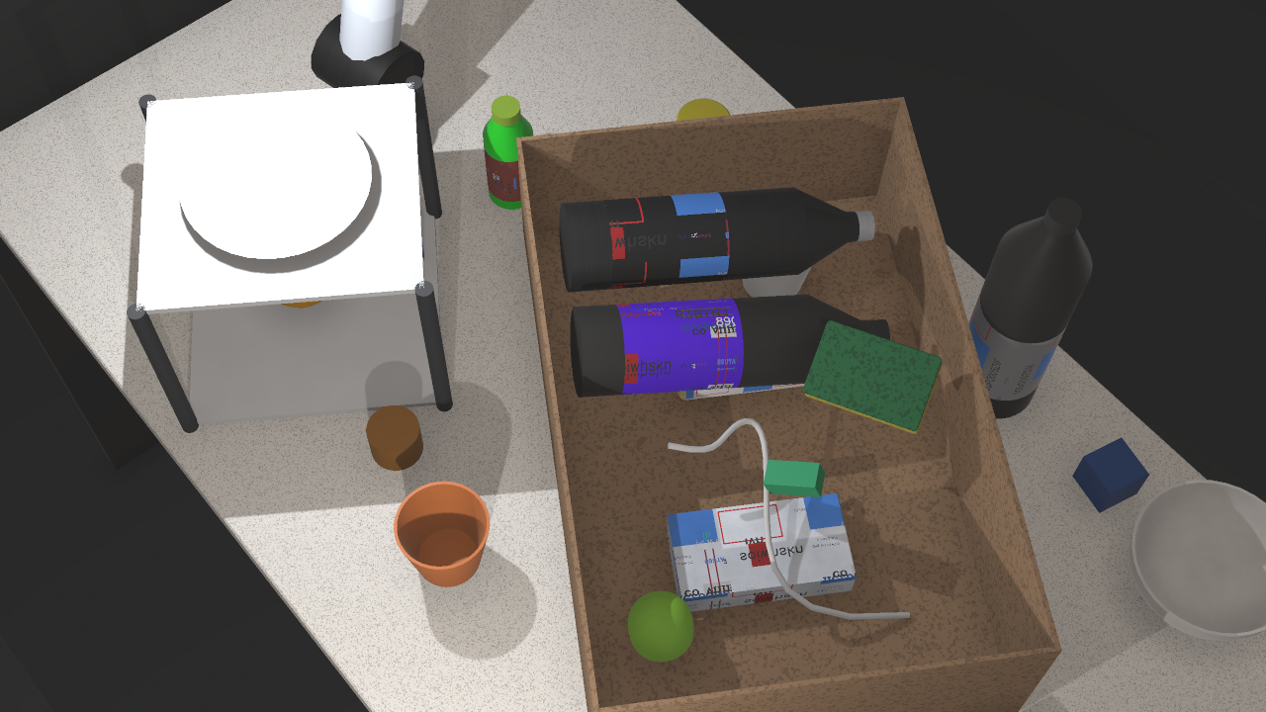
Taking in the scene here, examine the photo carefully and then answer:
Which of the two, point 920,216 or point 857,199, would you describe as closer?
point 920,216

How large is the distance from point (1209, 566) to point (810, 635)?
1.322ft

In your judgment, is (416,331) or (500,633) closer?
(500,633)

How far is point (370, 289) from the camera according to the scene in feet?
4.905

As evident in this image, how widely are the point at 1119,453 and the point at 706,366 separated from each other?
0.424 m

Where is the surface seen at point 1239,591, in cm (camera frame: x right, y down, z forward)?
(59.0, 22.9, 159.5)

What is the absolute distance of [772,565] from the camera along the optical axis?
154.6 cm

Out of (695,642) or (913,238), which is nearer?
(695,642)

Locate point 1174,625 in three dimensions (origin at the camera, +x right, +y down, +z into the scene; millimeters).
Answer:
(505, 252, 1531)

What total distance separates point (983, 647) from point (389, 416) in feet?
2.041

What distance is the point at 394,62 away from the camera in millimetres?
1699

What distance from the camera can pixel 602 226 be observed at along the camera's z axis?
5.164ft

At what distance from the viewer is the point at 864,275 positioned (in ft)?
5.823

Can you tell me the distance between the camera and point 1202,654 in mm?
1570

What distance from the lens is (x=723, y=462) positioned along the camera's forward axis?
166.0cm

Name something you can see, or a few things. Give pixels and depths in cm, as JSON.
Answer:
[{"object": "bottle", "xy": [1029, 304], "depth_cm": 150.3}]

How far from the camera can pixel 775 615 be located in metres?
1.580

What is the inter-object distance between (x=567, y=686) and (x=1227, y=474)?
1.397 metres
